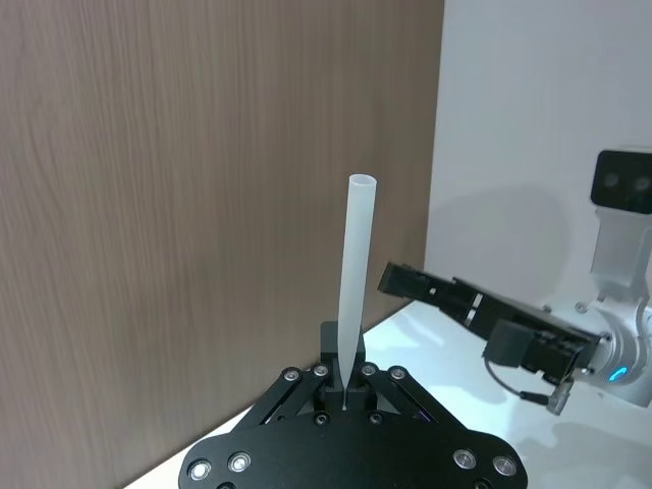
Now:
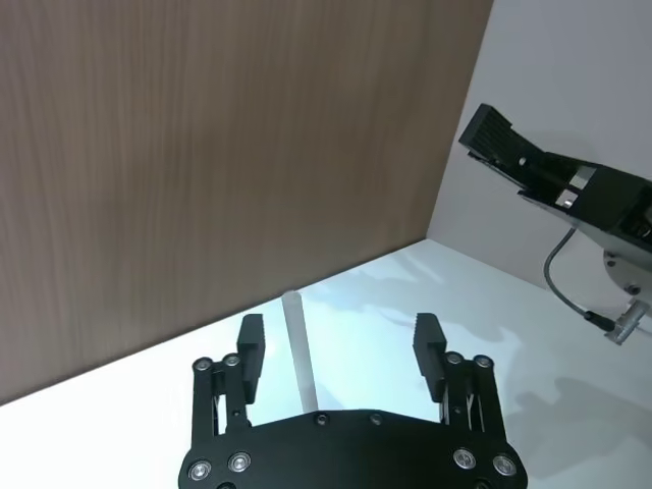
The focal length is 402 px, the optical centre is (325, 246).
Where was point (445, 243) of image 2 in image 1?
hidden
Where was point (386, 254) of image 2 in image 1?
[386, 318]
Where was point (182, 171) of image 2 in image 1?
[183, 297]
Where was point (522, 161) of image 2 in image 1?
[432, 291]
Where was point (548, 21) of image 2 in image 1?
[487, 95]
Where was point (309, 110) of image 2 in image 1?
[285, 218]
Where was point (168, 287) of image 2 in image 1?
[183, 396]
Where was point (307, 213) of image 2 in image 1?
[300, 302]
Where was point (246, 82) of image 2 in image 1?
[226, 213]
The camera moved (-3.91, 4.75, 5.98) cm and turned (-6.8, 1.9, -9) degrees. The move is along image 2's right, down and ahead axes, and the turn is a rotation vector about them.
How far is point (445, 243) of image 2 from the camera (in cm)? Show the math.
Same point in image 1: hidden, so can't triangulate
Depth by eye ≈ 82.2 cm
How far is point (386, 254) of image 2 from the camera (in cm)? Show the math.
Same point in image 1: (386, 318)
Lens distortion: small
With the camera's turn undone = (386, 318) rotated by (6.8, -1.9, 9) degrees = (364, 277)
Disparity in y = 277 - 254 = 23 px
Pixels from centre = 277 - 246 = 31 px
Depth = (focal length × move down - pixels from centre × move ahead) / disparity = (402 × 4.75 - 31 × 5.98) / 23 = (1909.5 - 185.38) / 23 = 1724.12 / 23 = 75.0 cm
